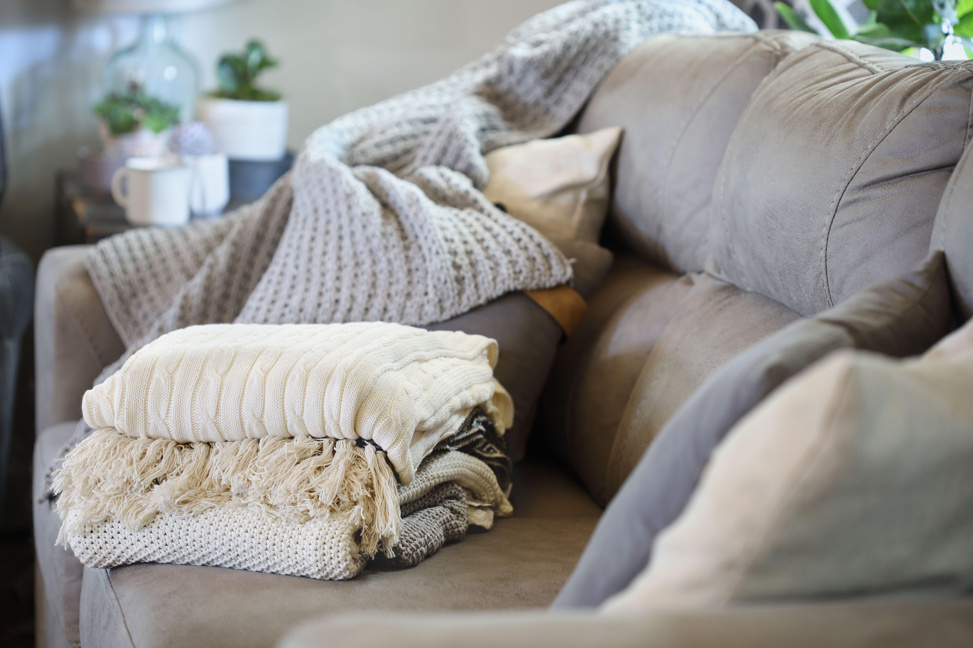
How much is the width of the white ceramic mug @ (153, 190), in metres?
0.114 m
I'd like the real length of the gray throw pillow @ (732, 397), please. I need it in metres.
0.420 m
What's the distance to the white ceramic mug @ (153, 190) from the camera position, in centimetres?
189.1 cm
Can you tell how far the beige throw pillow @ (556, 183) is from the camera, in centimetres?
162.0 cm
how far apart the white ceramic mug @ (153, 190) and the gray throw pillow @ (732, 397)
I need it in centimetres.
124.5 cm
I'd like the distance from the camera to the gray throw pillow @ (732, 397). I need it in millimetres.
917 mm
